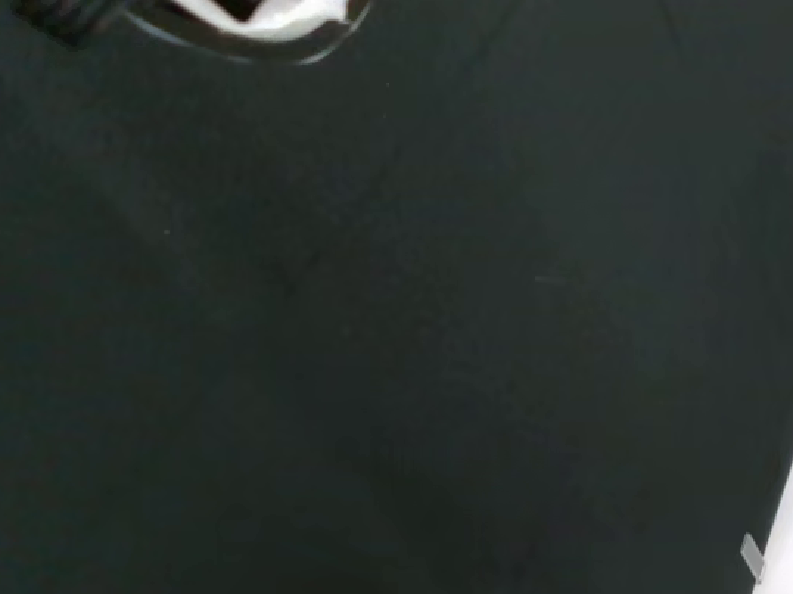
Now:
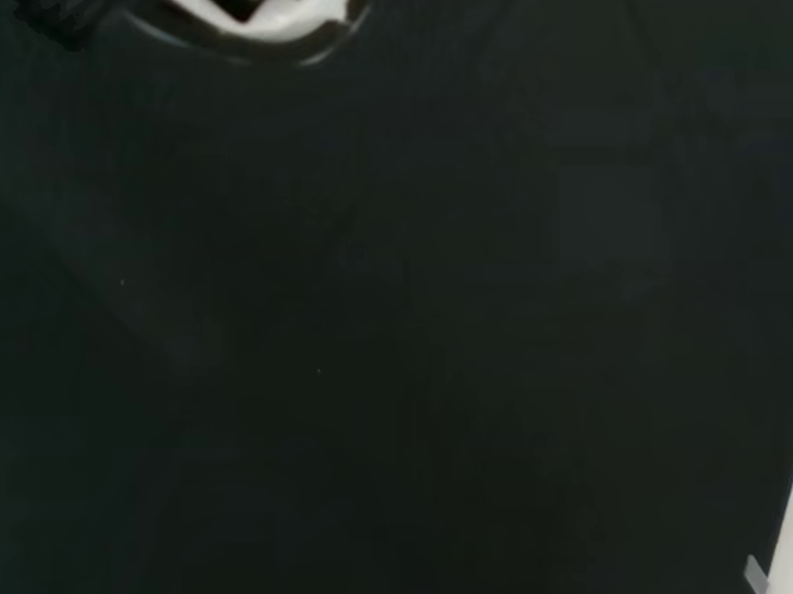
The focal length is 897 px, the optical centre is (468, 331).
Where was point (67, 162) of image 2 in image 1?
[113, 114]
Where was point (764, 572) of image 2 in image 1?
[759, 551]
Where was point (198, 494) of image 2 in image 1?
[228, 444]
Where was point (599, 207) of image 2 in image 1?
[615, 184]
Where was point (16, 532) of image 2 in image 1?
[57, 471]
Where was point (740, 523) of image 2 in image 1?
[739, 502]
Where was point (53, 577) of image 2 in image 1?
[91, 516]
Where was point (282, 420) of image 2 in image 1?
[308, 377]
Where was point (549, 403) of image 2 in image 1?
[561, 374]
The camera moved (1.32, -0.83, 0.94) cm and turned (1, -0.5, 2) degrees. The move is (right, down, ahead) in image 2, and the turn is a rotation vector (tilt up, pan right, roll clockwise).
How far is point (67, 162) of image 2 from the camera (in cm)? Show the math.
Same point in image 1: (113, 114)
Lens distortion: small
Without the rotation = (113, 114) rotated by (-1, 0.5, -2) degrees = (116, 143)
Shift in x = 116 - 67 = 49 px
Pixels from centre = 116 - 468 = -352 px
Depth = (focal length * move right - pixels from centre * move ahead) / shift = (897 * 1.32 - (-352) * 0.94) / 49 = (1184.04 - (-330.88)) / 49 = 1514.92 / 49 = 30.9 cm
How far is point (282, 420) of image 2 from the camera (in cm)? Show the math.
Same point in image 1: (308, 377)
Lens distortion: small
Without the rotation = (308, 377) rotated by (-1, 0.5, -2) degrees = (318, 398)
Shift in x = 318 - 282 = 36 px
Pixels from centre = 318 - 468 = -150 px
Depth = (focal length * move right - pixels from centre * move ahead) / shift = (897 * 1.32 - (-150) * 0.94) / 36 = (1184.04 - (-141)) / 36 = 1325.04 / 36 = 36.8 cm
